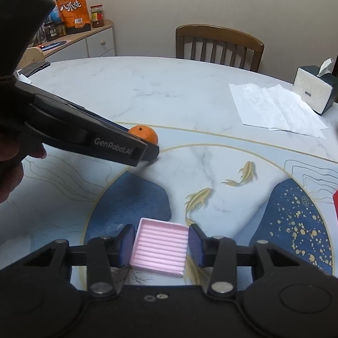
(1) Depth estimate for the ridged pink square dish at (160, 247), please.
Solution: 0.145 metres.
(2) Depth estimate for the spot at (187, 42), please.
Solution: 0.951 metres.
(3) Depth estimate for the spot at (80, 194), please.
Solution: 0.193 metres.
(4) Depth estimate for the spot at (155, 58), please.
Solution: 0.476 metres.
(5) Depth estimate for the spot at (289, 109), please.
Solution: 0.324 metres.
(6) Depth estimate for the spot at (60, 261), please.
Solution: 0.066 metres.
